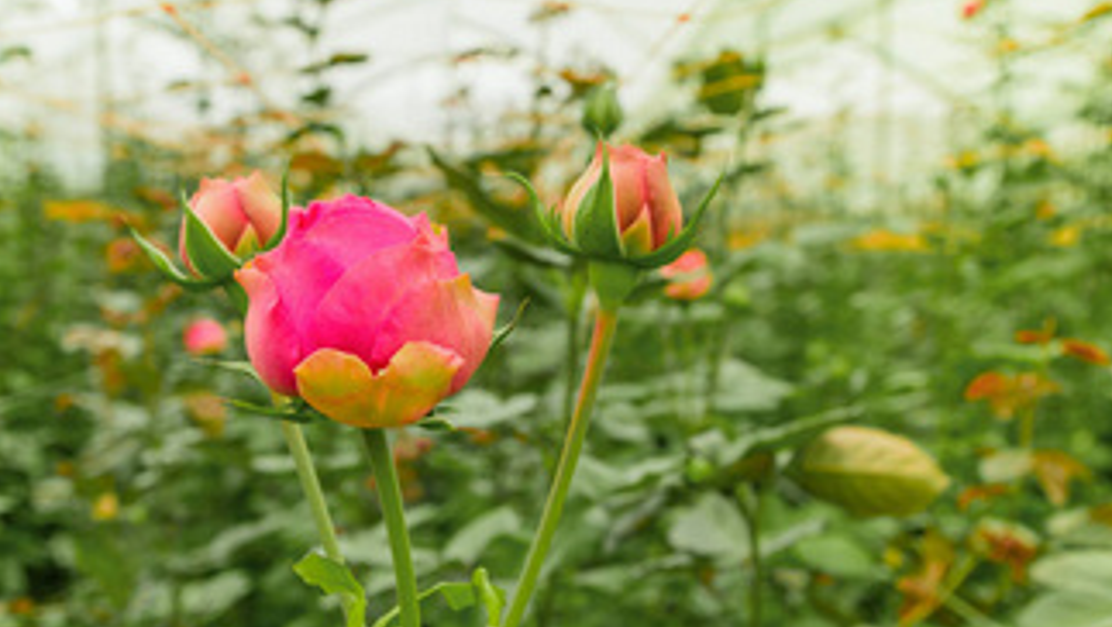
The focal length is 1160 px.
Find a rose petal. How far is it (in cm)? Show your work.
Pixel: (376, 391)
Endpoints: (301, 391), (456, 373)
Apparent size = sqrt((456 - 301)**2 + (391 - 373)**2) = 156 px
Real size ~ 2.6 cm
Distance = focal length * real size / apparent size = 1160 * 2.6 / 156 = 19.3 cm
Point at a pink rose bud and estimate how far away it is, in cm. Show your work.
Pixel: (366, 315)
Endpoints: (242, 270), (483, 360)
Apparent size = sqrt((483 - 242)**2 + (360 - 270)**2) = 257 px
Real size ~ 4.5 cm
Distance = focal length * real size / apparent size = 1160 * 4.5 / 257 = 20.3 cm
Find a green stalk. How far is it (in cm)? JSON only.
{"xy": [332, 552], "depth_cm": 23.7}
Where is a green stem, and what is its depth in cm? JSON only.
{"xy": [542, 525], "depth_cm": 23.5}
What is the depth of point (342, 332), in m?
0.201
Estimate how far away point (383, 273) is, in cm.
19.9
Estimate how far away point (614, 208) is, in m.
0.227
